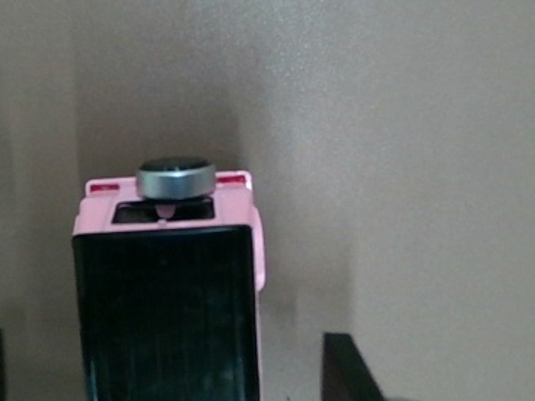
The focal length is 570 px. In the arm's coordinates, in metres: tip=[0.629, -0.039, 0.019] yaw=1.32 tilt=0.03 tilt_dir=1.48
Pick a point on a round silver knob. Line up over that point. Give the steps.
Round silver knob: at (175, 177)
Spot straight below the gripper: (168, 349)
Offset right in the picture ≈ 0.004 m
Offset up in the picture ≈ 0.054 m
Picture right, in the arm's axes = (cos(yaw), sin(yaw)) = (cos(1.32), sin(1.32)) = (0.248, 0.969)
Picture up, in the arm's axes = (-sin(yaw), cos(yaw)) = (-0.969, 0.248)
Move = offset right × picture right + offset up × picture up = 0.004 × (0.248, 0.969) + 0.054 × (-0.969, 0.248) = (-0.051, 0.017) m
Goal = tip + move = (0.629, -0.039) + (-0.051, 0.017) = (0.578, -0.022) m
Length of the move = √((-0.051)² + 0.017²) = 0.054 m
Lined up before moving (within 0.02 m)? 0.054 ≥ 0.02, so no
